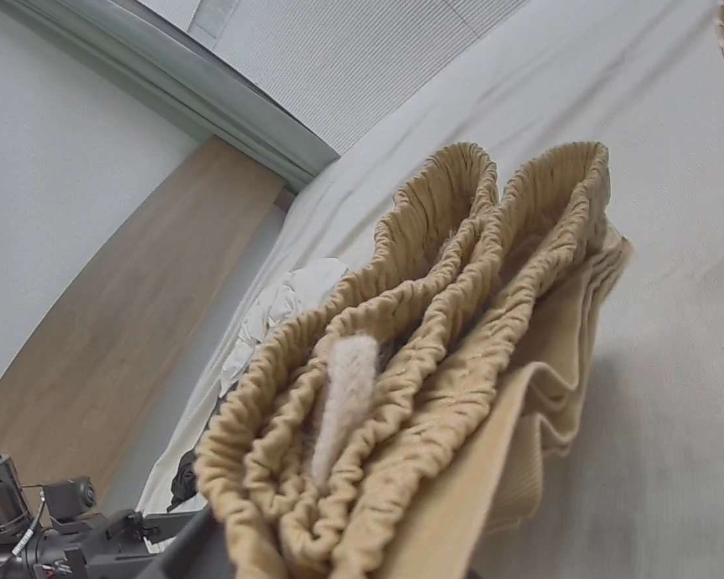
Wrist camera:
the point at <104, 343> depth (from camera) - 76.8 cm
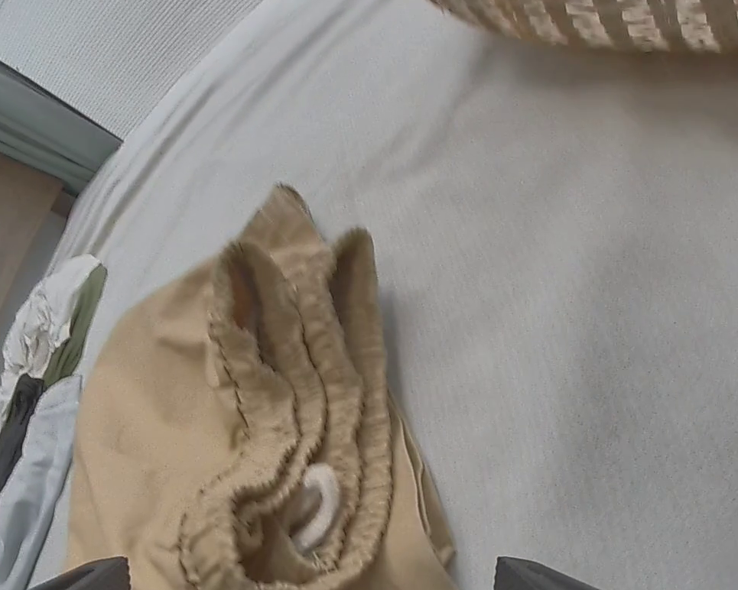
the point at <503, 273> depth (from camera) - 14.6 cm
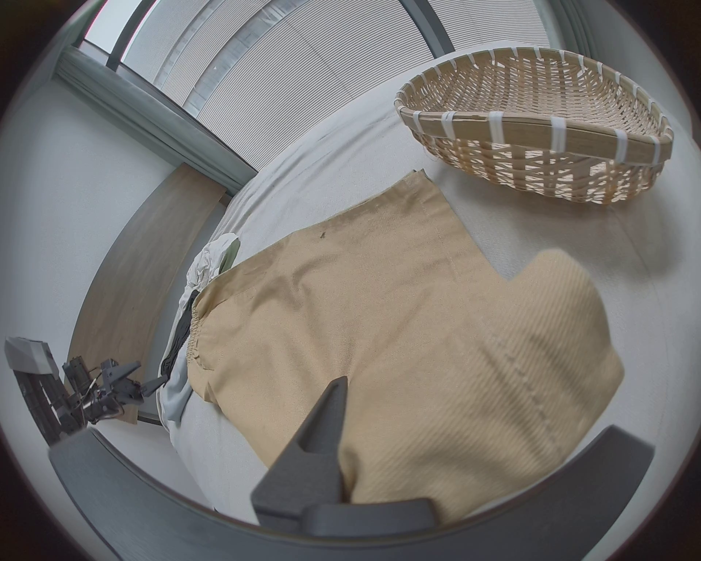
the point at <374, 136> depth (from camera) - 30.9 cm
